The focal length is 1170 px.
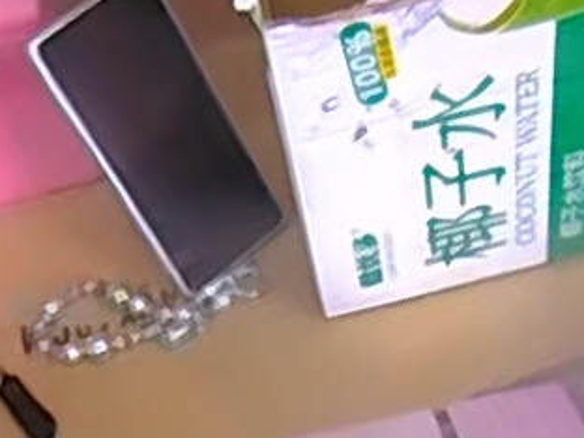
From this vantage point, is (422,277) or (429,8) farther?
(422,277)

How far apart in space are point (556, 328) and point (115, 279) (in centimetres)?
25.1

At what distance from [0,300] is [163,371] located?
0.112 metres

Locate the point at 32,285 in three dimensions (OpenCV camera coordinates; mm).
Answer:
(-146, 38, 686)

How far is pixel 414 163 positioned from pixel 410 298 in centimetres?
10.2

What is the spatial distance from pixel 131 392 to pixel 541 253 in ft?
0.765

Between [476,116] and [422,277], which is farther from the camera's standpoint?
[422,277]

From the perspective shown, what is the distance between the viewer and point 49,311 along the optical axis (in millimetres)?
668

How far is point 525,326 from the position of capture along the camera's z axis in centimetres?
63.6

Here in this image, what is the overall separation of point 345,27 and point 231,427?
232 mm

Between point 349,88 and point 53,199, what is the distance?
0.882 ft

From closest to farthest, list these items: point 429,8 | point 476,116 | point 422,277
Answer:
point 429,8 < point 476,116 < point 422,277

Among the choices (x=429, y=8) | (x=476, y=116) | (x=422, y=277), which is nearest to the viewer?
(x=429, y=8)

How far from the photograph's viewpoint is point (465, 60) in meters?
0.524

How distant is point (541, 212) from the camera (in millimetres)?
607

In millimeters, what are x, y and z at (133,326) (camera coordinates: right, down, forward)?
(-86, 60, 654)

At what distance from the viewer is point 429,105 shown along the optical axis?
1.771 feet

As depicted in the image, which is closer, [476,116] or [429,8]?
[429,8]

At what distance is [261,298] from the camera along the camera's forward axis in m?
0.656

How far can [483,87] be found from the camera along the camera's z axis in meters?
0.537

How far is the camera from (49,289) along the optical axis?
0.682 m

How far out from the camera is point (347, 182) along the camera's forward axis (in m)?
0.564

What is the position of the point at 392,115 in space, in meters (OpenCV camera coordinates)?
(0.046, -0.048, 0.539)
